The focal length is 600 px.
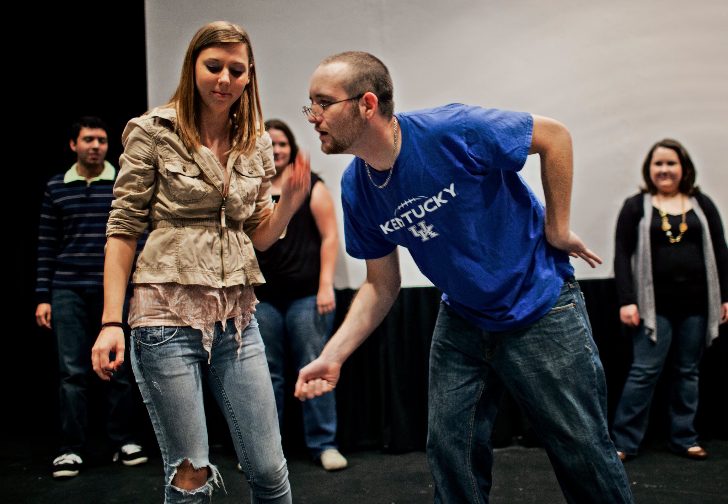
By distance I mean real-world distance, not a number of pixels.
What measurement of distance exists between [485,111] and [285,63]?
2206 mm

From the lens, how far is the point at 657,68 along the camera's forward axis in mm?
3400

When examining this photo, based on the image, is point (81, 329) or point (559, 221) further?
point (81, 329)

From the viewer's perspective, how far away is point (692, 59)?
3.41 metres

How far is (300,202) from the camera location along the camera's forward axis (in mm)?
1602

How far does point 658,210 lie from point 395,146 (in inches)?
89.0

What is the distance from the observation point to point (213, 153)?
1530 mm

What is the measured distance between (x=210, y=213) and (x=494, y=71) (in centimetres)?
236

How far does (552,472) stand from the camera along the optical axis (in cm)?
286

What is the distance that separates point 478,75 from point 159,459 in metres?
2.75

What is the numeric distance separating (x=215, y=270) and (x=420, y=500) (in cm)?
161

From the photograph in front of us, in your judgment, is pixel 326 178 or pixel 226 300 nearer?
pixel 226 300

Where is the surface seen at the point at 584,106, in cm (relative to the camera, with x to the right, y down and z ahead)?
(125, -83, 340)

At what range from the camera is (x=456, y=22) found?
134 inches

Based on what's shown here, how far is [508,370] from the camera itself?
152 centimetres

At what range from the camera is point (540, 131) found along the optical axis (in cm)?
149

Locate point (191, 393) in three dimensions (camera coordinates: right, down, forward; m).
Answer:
(-0.42, 0.34, 1.45)

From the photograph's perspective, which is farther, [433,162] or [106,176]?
[106,176]

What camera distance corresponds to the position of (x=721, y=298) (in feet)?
10.3

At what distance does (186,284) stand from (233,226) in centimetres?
22

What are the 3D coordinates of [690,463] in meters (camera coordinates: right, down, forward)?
(1.60, 1.04, 2.93)
